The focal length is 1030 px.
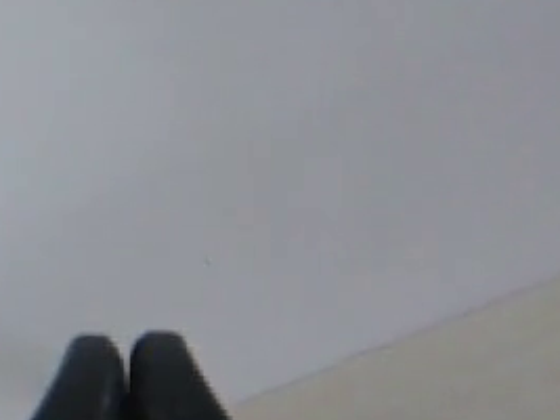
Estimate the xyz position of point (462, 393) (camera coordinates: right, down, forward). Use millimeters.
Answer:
(103, 105, 639)

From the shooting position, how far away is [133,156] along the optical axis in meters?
0.669

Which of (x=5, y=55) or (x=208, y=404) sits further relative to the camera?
(x=5, y=55)

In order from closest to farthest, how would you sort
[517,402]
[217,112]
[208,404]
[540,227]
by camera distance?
[208,404] < [517,402] < [217,112] < [540,227]

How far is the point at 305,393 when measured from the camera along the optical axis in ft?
2.306

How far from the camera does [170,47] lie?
0.651 m

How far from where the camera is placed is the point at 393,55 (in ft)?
2.194

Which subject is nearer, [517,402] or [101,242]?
[517,402]

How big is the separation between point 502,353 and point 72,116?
30.1cm

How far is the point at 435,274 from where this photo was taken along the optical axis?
717 millimetres

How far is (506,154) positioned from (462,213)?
4.7 centimetres

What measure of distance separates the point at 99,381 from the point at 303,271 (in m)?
0.605

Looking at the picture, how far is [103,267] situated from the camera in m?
0.690

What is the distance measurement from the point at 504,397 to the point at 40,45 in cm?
34.3

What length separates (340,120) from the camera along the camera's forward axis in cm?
67.8

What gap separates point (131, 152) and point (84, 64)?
65 millimetres

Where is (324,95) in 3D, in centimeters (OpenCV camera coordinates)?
(2.8, -7.3, 67.1)

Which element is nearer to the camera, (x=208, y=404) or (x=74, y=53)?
(x=208, y=404)

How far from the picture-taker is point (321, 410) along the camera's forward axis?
678 millimetres

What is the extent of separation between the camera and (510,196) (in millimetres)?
706

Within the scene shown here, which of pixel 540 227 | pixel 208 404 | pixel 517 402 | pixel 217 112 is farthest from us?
pixel 540 227

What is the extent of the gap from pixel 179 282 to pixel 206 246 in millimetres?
31

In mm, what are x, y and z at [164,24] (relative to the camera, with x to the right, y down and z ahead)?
(-72, -117, 645)
